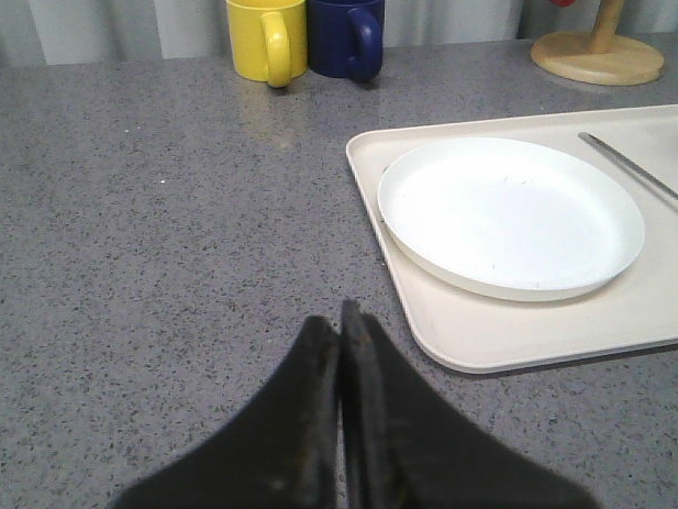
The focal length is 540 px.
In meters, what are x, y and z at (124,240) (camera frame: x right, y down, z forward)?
(-0.154, -0.010, 0.388)

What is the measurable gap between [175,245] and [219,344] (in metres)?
0.100

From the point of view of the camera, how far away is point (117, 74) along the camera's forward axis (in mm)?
613

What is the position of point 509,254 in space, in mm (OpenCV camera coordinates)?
(117, 0, 372)

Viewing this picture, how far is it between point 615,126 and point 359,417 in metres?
0.520

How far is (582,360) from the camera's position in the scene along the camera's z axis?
310 millimetres

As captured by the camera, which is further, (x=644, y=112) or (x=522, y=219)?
(x=644, y=112)

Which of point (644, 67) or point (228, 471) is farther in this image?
point (644, 67)

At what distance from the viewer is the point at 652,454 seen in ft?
0.876

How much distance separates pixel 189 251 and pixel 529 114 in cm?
36.4

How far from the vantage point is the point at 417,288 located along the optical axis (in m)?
0.349

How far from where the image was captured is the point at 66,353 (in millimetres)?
312

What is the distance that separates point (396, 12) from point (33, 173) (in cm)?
45.7

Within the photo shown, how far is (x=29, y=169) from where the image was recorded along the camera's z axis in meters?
0.459

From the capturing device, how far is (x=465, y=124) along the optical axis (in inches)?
19.66

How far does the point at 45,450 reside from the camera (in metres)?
0.268

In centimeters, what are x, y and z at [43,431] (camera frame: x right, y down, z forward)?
(-14.8, 8.8, 27.6)

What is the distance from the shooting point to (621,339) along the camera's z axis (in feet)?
1.044

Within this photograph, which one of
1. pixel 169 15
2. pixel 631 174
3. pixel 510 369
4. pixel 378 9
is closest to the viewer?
pixel 510 369

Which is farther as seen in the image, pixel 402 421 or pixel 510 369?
pixel 510 369

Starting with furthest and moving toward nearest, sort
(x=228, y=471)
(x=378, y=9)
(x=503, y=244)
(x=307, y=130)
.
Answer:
(x=378, y=9) → (x=307, y=130) → (x=503, y=244) → (x=228, y=471)

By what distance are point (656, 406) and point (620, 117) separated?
0.336 metres

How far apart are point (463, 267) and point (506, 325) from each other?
0.170 ft
